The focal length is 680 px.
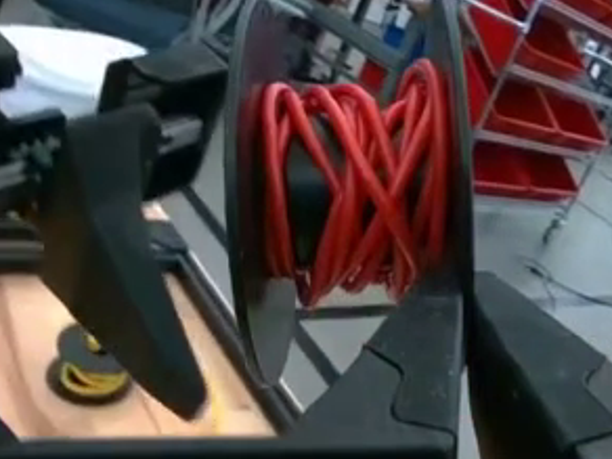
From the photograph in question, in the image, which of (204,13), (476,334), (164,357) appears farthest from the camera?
(204,13)

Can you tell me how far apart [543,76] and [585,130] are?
1.878ft

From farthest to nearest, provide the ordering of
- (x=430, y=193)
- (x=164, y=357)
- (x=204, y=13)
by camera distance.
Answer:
(x=204, y=13)
(x=164, y=357)
(x=430, y=193)

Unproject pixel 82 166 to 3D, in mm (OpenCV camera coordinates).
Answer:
(-55, -16, 179)

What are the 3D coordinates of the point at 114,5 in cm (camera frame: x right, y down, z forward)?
(-75.6, -89.9, 277.7)

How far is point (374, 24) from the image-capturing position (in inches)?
147.43

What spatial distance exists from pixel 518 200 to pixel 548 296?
0.578m

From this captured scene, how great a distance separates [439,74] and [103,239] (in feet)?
0.330

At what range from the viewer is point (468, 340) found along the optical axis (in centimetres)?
9.0

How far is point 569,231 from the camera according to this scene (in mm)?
4039

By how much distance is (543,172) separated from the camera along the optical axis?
3.529 m

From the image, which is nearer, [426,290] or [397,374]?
[397,374]

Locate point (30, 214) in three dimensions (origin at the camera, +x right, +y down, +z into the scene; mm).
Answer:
(-77, -5, 205)

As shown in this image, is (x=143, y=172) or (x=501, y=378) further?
(x=143, y=172)

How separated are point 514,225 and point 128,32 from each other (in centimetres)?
231.0

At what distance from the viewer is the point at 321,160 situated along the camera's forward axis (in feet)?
0.380

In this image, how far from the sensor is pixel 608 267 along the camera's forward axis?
3714mm

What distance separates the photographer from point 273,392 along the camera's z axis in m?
0.629

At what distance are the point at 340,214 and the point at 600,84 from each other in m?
3.775

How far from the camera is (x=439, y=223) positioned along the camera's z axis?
0.366ft

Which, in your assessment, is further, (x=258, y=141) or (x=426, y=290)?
(x=258, y=141)

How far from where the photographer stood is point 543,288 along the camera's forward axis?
3.186 m

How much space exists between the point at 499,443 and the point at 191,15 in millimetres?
3117
